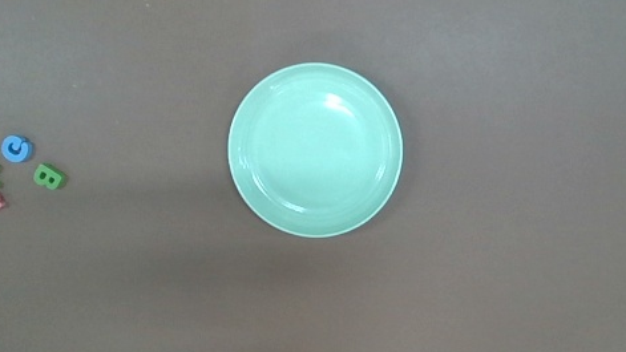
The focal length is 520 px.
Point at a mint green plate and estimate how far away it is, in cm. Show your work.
Location: (315, 142)
Edges: (253, 88), (376, 212)
Size in the image = sqrt((376 - 253)^2 + (212 - 88)^2) = 175 px
Actual size ≈ 19.7 cm
Distance from the camera = focal length * actual size / size in the image = 520 * 19.7 / 175 = 58.5 cm
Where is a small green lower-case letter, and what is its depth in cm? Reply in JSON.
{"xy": [47, 176], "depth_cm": 61.5}
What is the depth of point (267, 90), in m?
0.58
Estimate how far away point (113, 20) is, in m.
0.59
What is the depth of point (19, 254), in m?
0.64
